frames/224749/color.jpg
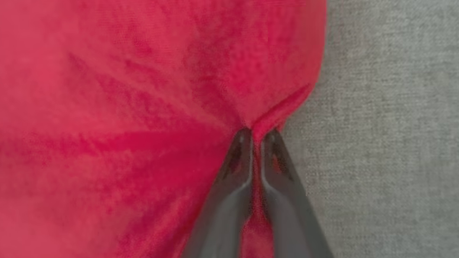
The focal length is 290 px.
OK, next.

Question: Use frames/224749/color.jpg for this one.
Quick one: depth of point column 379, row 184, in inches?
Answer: 3.7

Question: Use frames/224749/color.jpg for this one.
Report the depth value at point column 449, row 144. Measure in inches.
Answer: 3.4

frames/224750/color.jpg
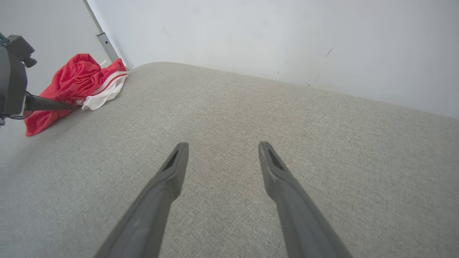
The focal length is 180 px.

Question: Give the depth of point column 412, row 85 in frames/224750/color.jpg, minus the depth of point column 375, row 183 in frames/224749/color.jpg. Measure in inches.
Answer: 9.0

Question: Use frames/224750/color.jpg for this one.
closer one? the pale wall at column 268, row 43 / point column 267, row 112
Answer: point column 267, row 112

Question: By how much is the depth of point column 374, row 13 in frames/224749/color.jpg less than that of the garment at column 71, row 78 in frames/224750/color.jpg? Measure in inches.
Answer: 10.3

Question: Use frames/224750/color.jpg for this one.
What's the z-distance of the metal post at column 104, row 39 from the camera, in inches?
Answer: 34.9

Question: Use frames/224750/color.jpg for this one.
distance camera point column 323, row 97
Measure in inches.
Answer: 10.3

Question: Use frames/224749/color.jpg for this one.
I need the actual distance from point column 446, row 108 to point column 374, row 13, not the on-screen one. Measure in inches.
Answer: 1.5

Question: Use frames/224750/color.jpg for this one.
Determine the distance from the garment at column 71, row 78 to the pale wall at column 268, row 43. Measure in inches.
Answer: 17.9

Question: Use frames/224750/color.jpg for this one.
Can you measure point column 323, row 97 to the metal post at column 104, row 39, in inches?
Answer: 42.7

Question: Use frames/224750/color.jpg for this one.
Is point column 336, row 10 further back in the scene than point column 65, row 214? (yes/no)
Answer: yes

